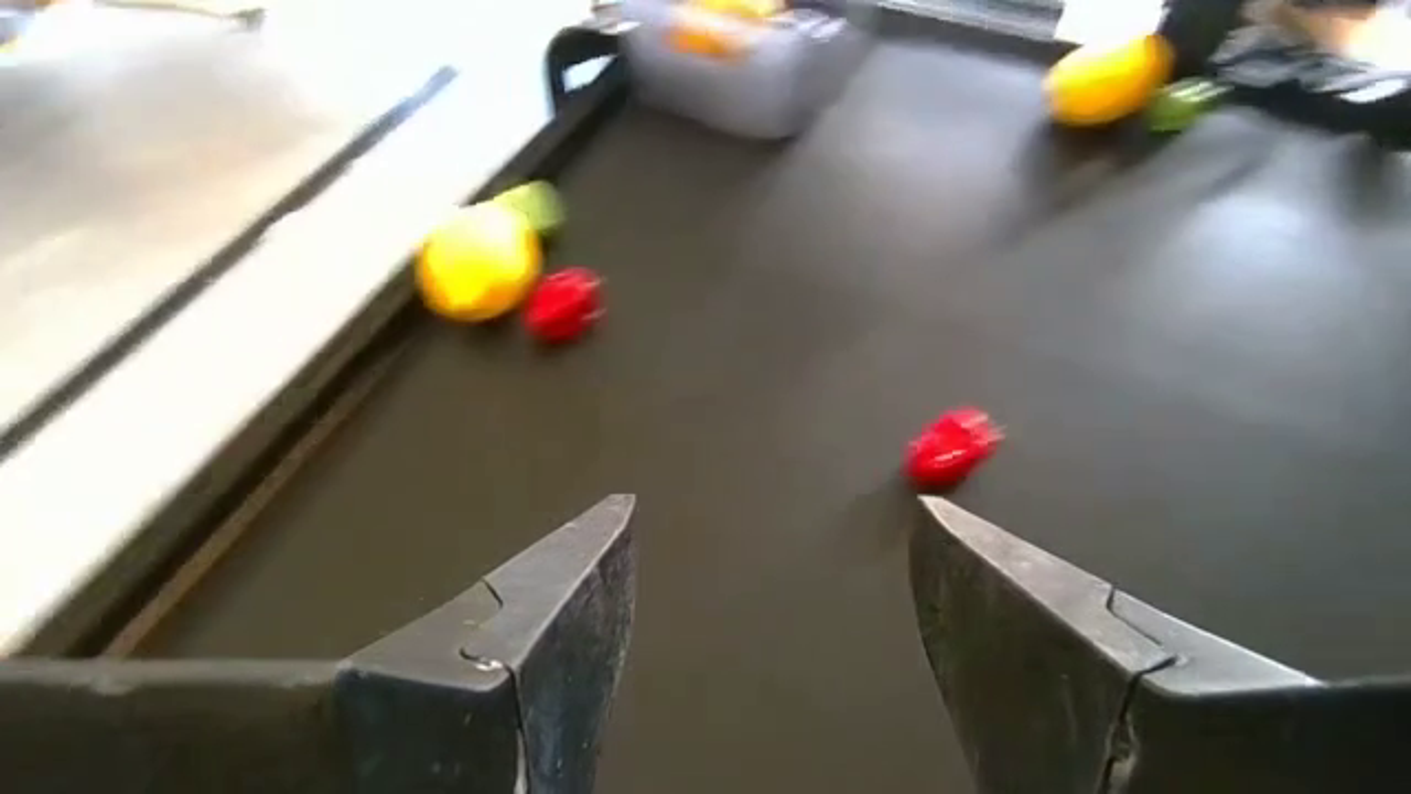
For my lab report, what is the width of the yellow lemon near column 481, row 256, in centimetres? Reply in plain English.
For the yellow lemon near column 481, row 256, the width is 7 cm.
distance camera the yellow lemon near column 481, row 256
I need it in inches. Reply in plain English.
In this image, the depth of the yellow lemon near column 481, row 256 is roughly 14 in.
